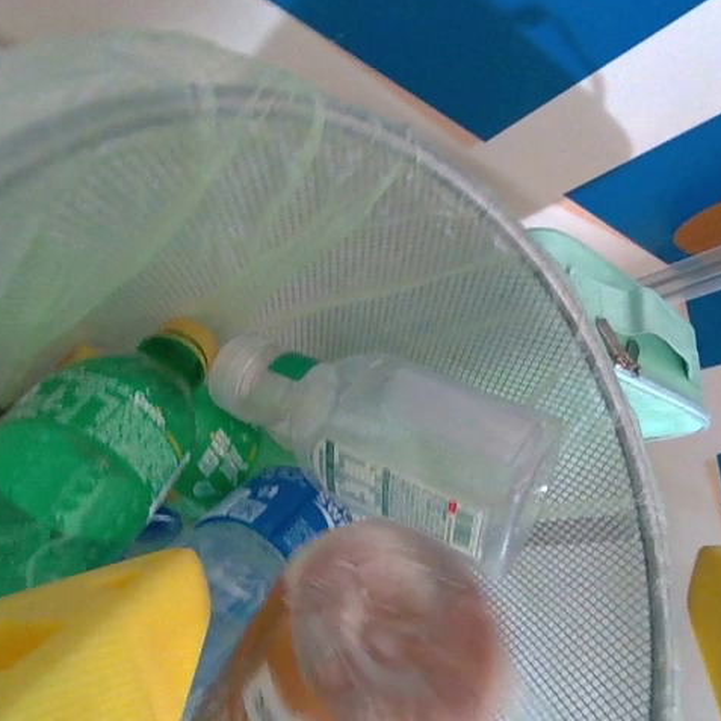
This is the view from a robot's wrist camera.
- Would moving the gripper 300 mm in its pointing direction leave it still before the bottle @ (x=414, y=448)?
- no
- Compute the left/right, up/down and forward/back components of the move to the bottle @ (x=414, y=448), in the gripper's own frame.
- Shift 12 mm left, 72 mm down and 142 mm forward.
